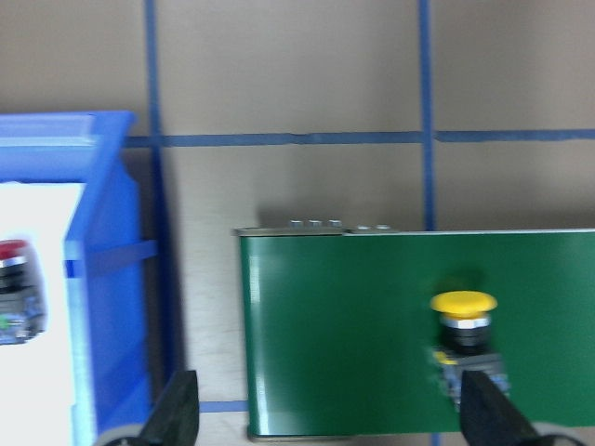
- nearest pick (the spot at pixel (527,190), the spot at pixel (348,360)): the spot at pixel (348,360)
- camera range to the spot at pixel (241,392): 384mm
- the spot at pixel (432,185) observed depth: 382mm
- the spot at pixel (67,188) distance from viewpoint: 344mm
